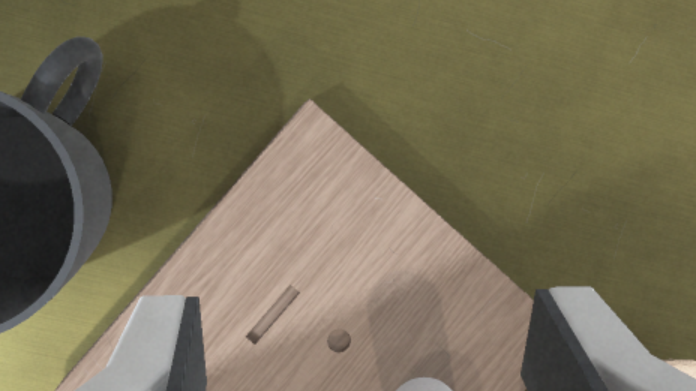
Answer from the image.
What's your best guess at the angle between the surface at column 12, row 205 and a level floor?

0°

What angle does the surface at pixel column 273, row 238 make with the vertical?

90°

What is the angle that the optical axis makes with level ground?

79°

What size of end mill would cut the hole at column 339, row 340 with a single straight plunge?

1 centimeter

